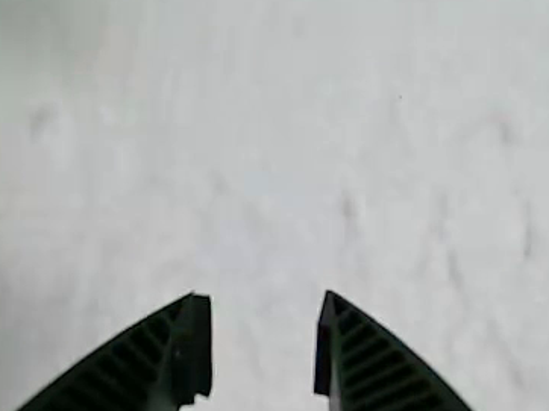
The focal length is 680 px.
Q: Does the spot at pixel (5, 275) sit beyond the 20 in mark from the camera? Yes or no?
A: No
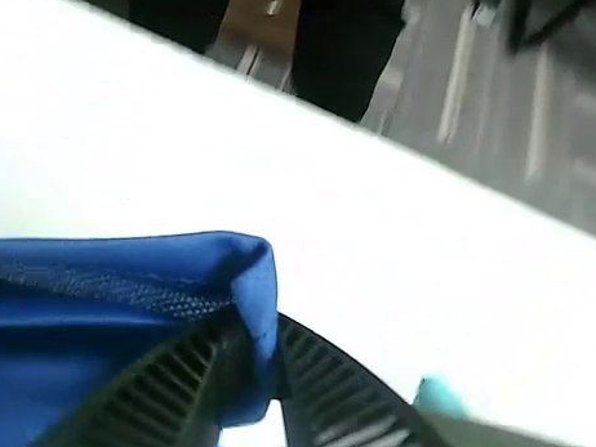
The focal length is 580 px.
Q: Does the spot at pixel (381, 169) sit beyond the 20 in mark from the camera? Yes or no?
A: No
